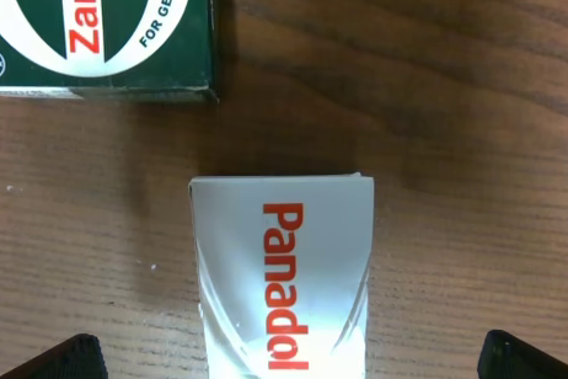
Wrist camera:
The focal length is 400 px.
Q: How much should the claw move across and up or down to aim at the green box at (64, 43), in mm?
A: Left: 55 mm, then up: 66 mm.
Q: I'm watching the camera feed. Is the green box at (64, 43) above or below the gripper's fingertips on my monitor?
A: Above.
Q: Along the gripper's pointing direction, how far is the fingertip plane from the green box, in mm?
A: 39 mm.
